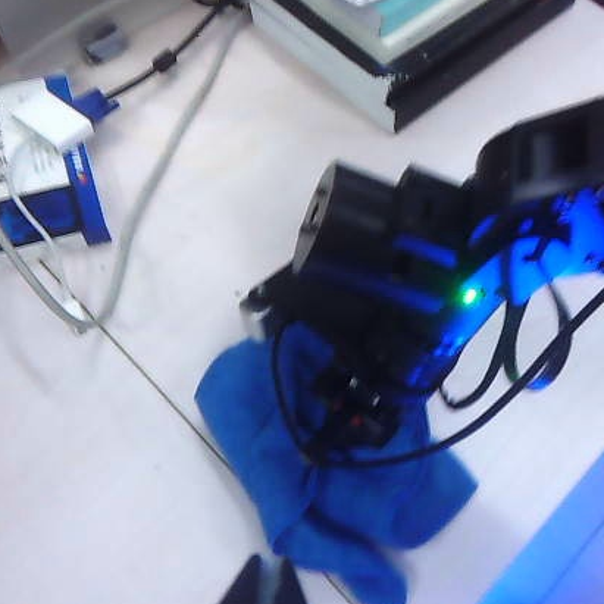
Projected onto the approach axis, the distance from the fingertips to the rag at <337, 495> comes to 0.258 m.
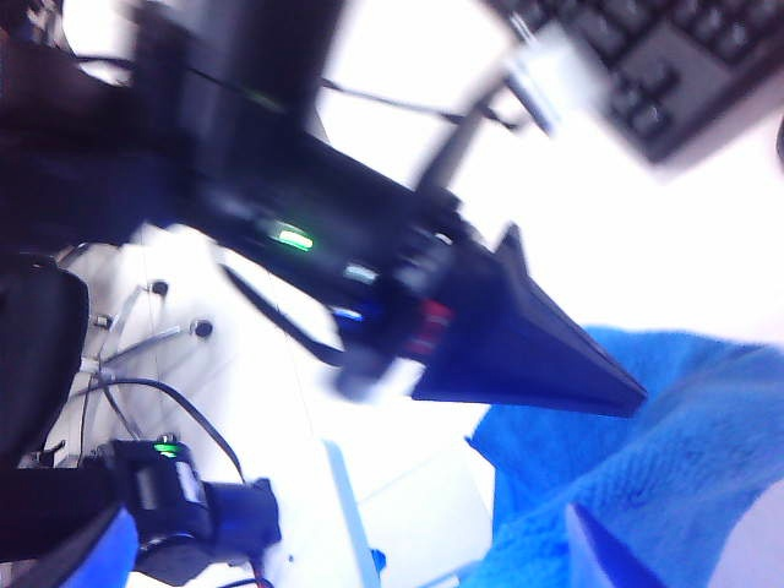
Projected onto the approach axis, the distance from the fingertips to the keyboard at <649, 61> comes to 0.305 m.
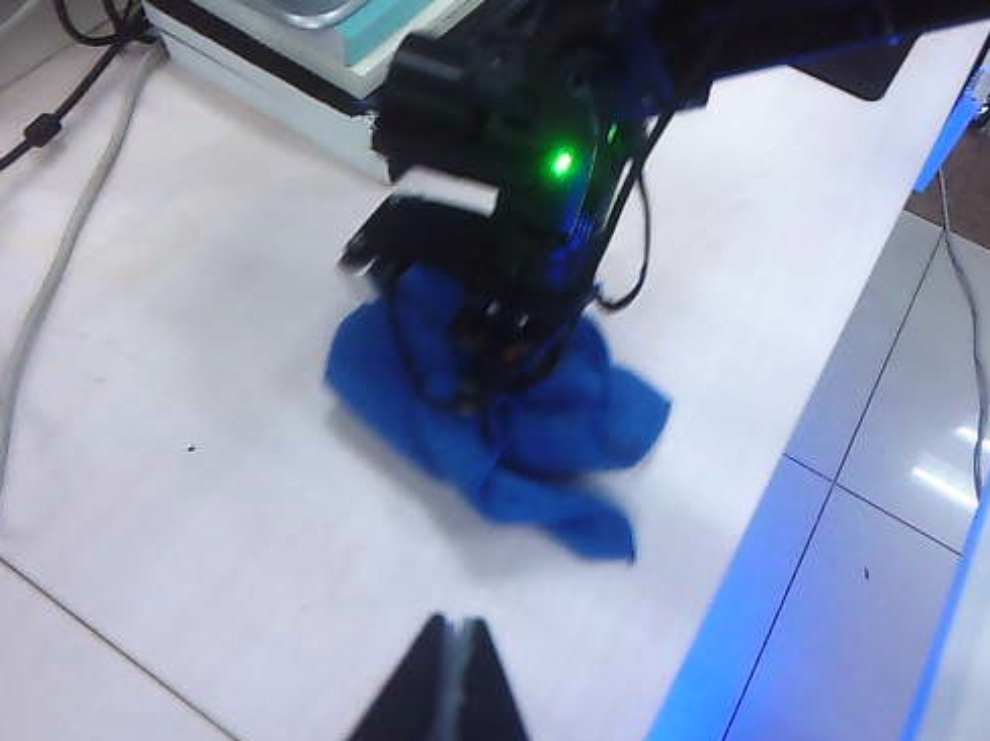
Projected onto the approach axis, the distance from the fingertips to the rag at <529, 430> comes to 0.334 m.
